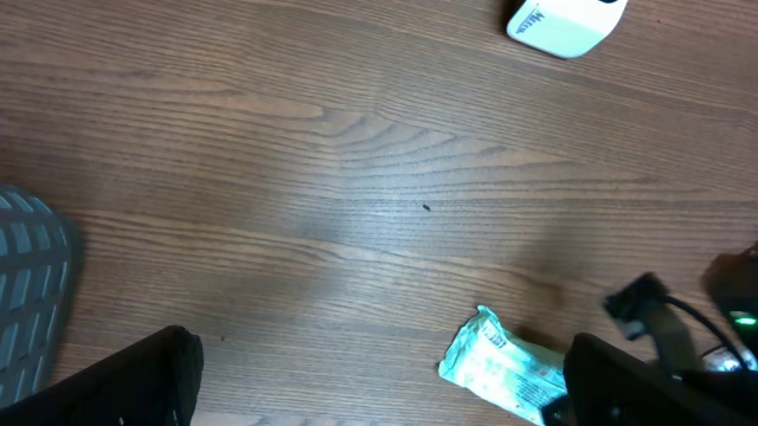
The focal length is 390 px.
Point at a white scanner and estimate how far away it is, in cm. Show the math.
Position in the image: (561, 27)
Edge pixels: (507, 28), (612, 28)
Apparent size = 612 - 507 = 105 px
Physical size ~ 9.4 cm
Distance from the camera = focal length * physical size / apparent size = 390 * 9.4 / 105 = 34.9 cm
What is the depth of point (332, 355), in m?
0.35
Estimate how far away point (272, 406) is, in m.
0.34
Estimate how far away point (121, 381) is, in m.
0.07
